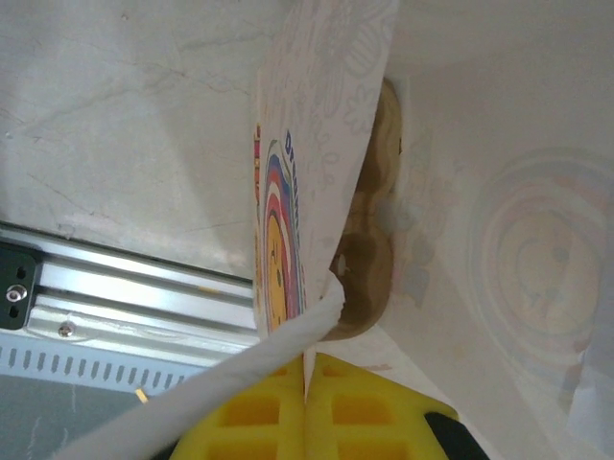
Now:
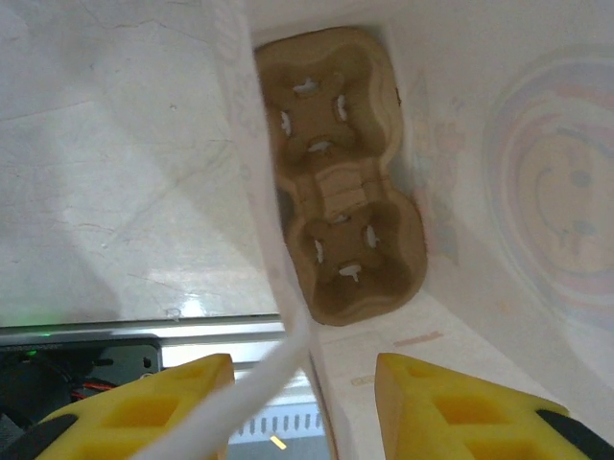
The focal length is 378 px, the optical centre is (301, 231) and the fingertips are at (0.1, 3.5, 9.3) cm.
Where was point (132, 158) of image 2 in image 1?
[66, 54]
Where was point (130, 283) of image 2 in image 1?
[28, 184]
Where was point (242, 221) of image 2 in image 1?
[165, 157]
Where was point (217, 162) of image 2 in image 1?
[155, 88]
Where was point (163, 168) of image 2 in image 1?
[97, 75]
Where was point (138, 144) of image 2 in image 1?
[76, 41]
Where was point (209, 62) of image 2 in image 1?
out of view
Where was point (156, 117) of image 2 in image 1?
[104, 20]
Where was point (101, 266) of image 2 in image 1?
[1, 157]
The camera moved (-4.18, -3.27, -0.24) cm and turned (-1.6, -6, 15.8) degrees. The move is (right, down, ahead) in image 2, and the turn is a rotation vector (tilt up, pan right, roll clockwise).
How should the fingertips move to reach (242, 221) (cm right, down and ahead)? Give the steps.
Same point in image 1: (165, 157)
Lens distortion: small
Without the rotation = (165, 157) rotated by (1.6, 6, -15.8) degrees = (192, 182)
Shift in x = 192 - 242 = -50 px
Pixels from centre = 192 - 301 = -109 px
Depth = (focal length × move right - pixels from centre × move ahead) / shift = (378 × (-4.18) - (-109) × (-0.24)) / (-50) = (-1580.04 - 26.16) / (-50) = -1606.2 / (-50) = 32.1 cm
Right of the camera = (x - centre x) × depth / focal length = (242 - 301) × 32.1 / 378 = -5.0 cm
Down from the camera = (y - centre y) × depth / focal length = (221 - 231) × 32.1 / 378 = -0.8 cm
Offset = (right, down, depth) - fingertips = (-5.0, -0.8, 32.1) - (0.1, 3.5, 9.3) = (-5.1, -4.3, 22.8) cm
Is that point where the fingertips would close? no
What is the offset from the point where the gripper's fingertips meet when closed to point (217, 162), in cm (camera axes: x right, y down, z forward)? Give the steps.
Same point in image 1: (155, 88)
Lens distortion: small
Without the rotation = (155, 88) rotated by (1.6, 6, -15.8) degrees = (164, 120)
Shift in x = 164 - 217 = -53 px
Pixels from centre = 164 - 301 = -137 px
Depth = (focal length × move right - pixels from centre × move ahead) / shift = (378 × (-4.18) - (-137) × (-0.24)) / (-53) = (-1580.04 - 32.88) / (-53) = -1612.92 / (-53) = 30.4 cm
Right of the camera = (x - centre x) × depth / focal length = (217 - 301) × 30.4 / 378 = -6.8 cm
Down from the camera = (y - centre y) × depth / focal length = (162 - 231) × 30.4 / 378 = -5.5 cm
Offset = (right, down, depth) - fingertips = (-6.8, -5.5, 30.4) - (0.1, 3.5, 9.3) = (-6.9, -9.0, 21.1) cm
Is that point where the fingertips would close? no
